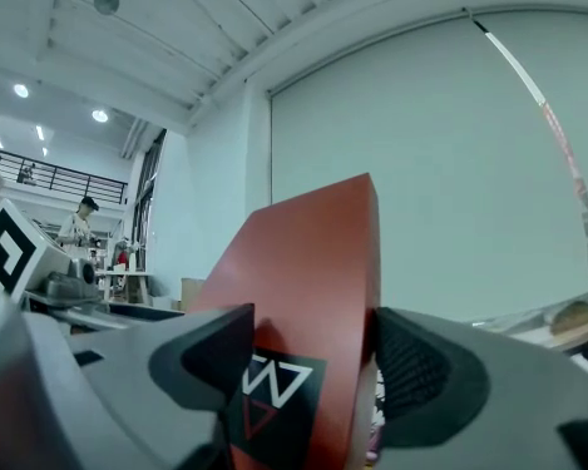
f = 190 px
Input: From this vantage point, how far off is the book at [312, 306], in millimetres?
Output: about 102 millimetres
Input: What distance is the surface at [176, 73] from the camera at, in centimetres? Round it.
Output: about 136 centimetres
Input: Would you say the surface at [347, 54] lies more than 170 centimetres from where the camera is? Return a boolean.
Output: false
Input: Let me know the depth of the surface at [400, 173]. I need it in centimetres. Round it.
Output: about 79 centimetres
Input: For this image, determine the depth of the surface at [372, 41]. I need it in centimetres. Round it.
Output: about 85 centimetres
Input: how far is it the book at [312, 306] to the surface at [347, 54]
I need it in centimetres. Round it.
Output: about 165 centimetres
